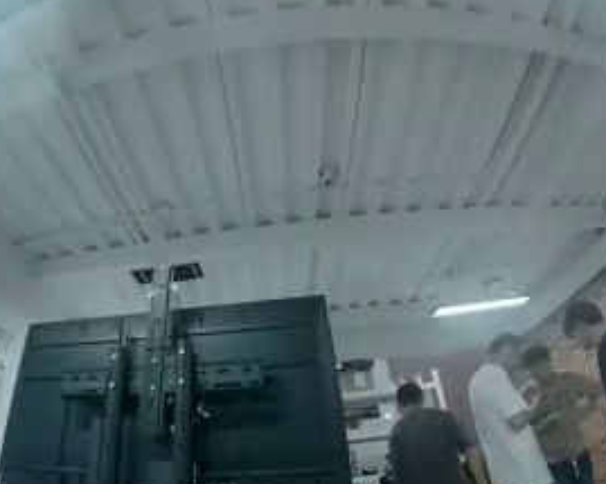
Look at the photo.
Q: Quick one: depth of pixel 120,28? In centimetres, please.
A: 159.9 centimetres.
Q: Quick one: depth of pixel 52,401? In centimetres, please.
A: 96.2 centimetres.
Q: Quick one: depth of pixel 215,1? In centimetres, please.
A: 164.6 centimetres.
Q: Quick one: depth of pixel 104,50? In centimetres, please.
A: 160.5 centimetres.
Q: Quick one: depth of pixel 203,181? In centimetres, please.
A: 254.2 centimetres.
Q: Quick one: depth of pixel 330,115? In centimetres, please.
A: 233.2 centimetres.
